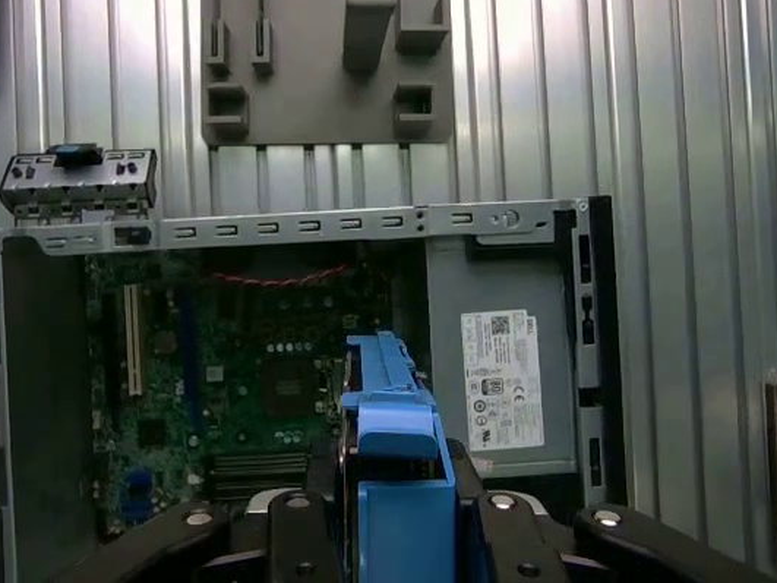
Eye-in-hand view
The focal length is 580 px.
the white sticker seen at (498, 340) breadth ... 41 millimetres
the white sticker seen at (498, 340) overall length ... 77 millimetres
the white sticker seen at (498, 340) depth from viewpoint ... 325 millimetres
